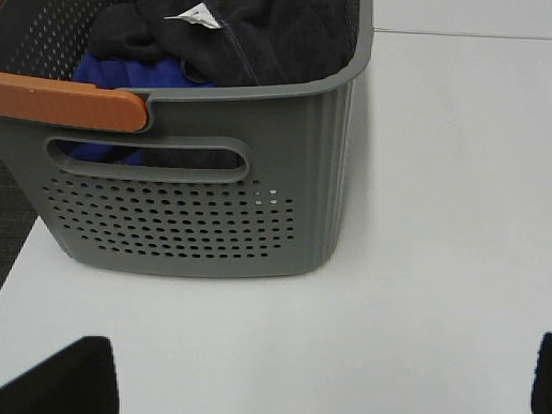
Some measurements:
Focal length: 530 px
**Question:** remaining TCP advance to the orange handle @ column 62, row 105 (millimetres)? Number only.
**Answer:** 186

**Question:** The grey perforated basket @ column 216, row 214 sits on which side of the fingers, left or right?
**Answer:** left

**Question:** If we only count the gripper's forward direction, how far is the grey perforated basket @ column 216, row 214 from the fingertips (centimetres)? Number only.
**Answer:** 24.1

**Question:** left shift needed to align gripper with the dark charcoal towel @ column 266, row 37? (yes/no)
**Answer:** Yes

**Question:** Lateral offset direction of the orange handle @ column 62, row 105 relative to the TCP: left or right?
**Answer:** left

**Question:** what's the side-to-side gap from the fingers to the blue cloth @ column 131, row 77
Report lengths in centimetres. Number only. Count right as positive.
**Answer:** -15.5

